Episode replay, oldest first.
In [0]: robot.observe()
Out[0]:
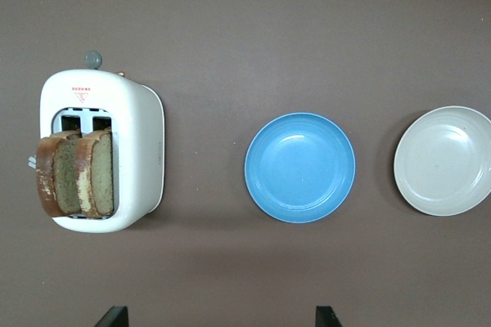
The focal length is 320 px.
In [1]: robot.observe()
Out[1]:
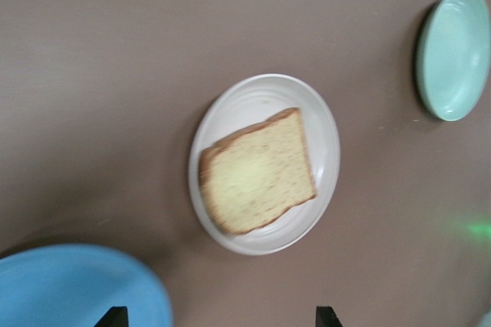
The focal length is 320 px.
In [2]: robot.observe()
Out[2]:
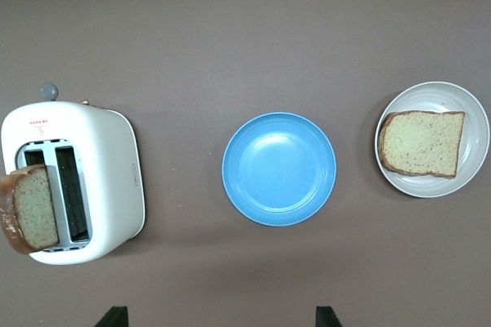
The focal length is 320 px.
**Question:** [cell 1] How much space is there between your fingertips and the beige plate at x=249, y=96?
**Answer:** 244 millimetres

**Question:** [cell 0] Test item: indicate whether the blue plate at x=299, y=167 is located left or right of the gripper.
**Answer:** right

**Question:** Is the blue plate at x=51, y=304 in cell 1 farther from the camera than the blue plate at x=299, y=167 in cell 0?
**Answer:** nope

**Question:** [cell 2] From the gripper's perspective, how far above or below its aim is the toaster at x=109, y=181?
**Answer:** 54 millimetres up

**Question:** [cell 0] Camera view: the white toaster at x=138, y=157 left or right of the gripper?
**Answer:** left

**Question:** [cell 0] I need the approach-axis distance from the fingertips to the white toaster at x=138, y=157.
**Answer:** 289 millimetres

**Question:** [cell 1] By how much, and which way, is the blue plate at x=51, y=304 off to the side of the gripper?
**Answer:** 158 millimetres to the left

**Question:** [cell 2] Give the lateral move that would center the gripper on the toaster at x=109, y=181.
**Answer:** 177 millimetres to the left

